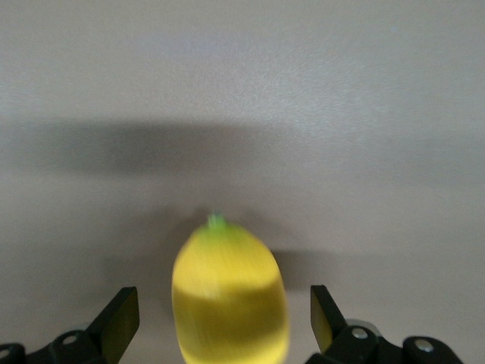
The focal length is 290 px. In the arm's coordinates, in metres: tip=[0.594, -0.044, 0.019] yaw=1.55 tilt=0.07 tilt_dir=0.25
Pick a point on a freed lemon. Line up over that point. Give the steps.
Freed lemon: pixel (229, 296)
Going straight down, the gripper lands at: (225, 290)
Error right in the image ~ 0.004 m
Error up in the image ~ 0.014 m, ignoring height (the point only appears below the landing spot because of the viewpoint)
Image right, in the arm's axes = (cos(yaw), sin(yaw)) = (cos(1.55), sin(1.55)) = (0.021, 1.000)
Image up, in the arm's axes = (-sin(yaw), cos(yaw)) = (-1.000, 0.021)
Move = error right * image right + error up * image up = 0.004 * (0.021, 1.000) + 0.014 * (-1.000, 0.021) = (-0.014, 0.004) m
Target = tip + move = (0.594, -0.044) + (-0.014, 0.004) = (0.580, -0.040) m
Length of the move = sqrt((-0.014)**2 + 0.004**2) = 0.015 m
Already lined up (within 0.02 m)? 0.015 < 0.02, so yes
